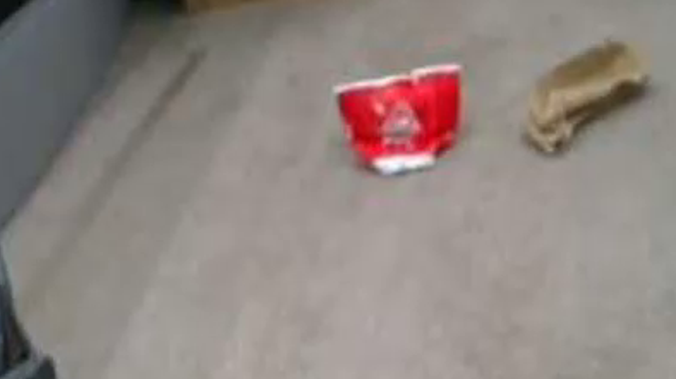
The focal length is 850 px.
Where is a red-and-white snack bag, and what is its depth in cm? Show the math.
Position in the image: (398, 119)
Edges: (347, 133), (461, 110)
Size in the image = sqrt((461 - 347)**2 + (133 - 110)**2) = 116 px
Actual size ~ 15.1 cm
Depth = focal length * actual size / size in the image = 850 * 15.1 / 116 = 110.6 cm
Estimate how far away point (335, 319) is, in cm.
90.7
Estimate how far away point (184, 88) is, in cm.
153.4
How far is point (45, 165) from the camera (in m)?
1.389
